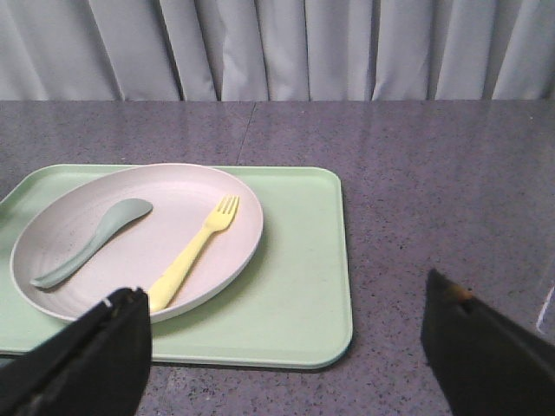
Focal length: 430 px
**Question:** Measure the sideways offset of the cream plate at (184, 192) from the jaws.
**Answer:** Left 10.9 centimeters.

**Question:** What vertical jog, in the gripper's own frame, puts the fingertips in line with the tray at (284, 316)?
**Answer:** Down 14.3 centimeters.

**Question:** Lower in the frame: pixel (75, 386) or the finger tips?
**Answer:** Pixel (75, 386).

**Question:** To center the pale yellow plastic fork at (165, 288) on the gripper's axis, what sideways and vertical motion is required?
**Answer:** Left 9.8 centimeters / down 13.0 centimeters.

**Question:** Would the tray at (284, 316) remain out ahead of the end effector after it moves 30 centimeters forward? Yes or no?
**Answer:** No.

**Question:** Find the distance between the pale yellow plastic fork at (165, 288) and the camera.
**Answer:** ~36.6 centimeters.

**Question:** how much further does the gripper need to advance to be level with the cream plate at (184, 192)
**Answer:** ~35.9 centimeters.

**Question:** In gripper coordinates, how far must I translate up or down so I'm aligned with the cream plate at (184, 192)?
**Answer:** Down 9.4 centimeters.

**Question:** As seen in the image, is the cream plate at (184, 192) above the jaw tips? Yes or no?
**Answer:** Yes.

